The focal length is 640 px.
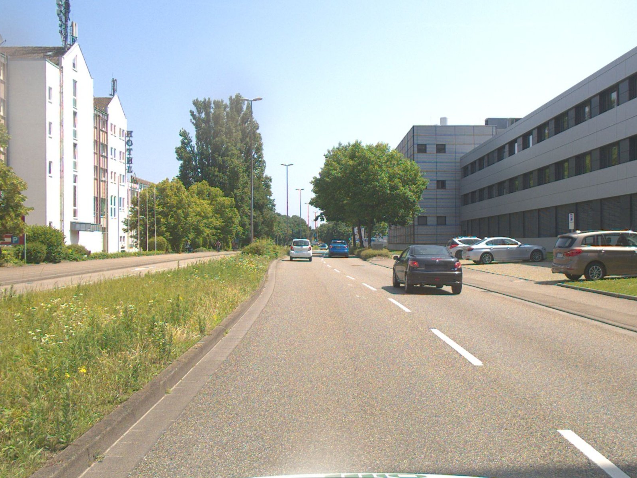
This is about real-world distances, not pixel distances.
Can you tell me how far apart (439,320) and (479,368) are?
4785 mm

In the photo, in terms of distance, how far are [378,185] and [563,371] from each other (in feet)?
178

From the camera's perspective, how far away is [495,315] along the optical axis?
13.3m

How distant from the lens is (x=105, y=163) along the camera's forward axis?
80226mm

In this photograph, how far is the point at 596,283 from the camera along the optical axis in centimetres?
1918

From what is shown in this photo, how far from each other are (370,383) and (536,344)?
12.8 feet

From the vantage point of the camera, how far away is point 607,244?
20.9 m

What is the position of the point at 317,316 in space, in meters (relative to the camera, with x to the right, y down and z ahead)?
(-0.01, 1.51, 13.18)

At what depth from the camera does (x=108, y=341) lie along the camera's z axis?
6921 mm

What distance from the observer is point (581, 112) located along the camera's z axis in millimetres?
43497

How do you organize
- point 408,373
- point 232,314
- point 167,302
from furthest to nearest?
point 232,314
point 167,302
point 408,373

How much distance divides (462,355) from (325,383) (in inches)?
103

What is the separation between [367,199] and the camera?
205 feet

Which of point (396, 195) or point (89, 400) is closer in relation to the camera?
point (89, 400)

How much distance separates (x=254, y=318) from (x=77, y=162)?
55.6 metres

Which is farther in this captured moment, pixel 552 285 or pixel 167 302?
pixel 552 285

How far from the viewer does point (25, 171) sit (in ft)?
184

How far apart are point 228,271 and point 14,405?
57.6ft

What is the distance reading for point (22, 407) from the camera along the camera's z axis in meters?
5.06

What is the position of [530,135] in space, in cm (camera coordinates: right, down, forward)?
(1808, -842, 5416)

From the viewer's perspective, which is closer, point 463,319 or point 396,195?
point 463,319

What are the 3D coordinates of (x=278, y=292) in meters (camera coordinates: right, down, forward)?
(-1.19, 1.52, 19.34)

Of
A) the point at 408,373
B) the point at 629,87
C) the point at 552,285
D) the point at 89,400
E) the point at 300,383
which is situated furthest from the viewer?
the point at 629,87
